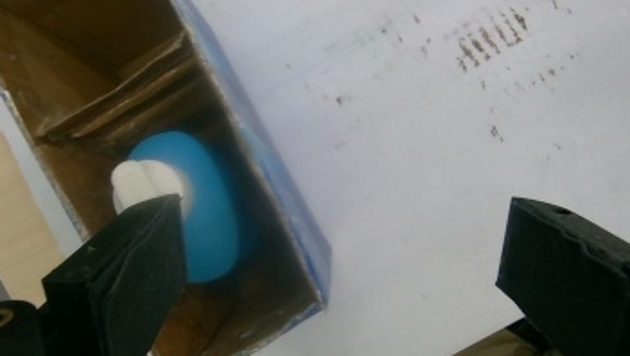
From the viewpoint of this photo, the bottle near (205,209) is 19.2 centimetres away.
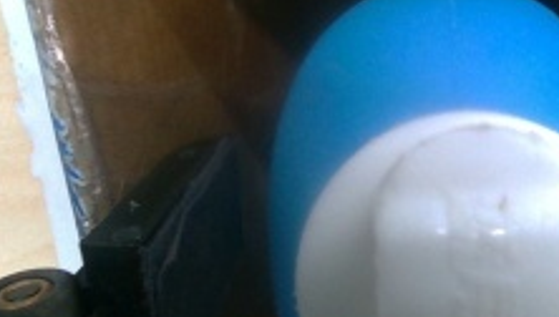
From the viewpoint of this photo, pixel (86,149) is 8.6 centimetres away.
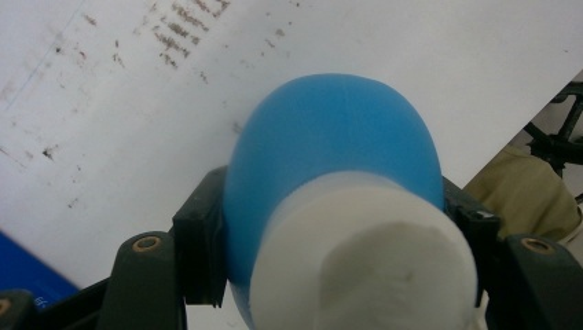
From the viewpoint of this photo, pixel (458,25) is 21.4 centimetres away.
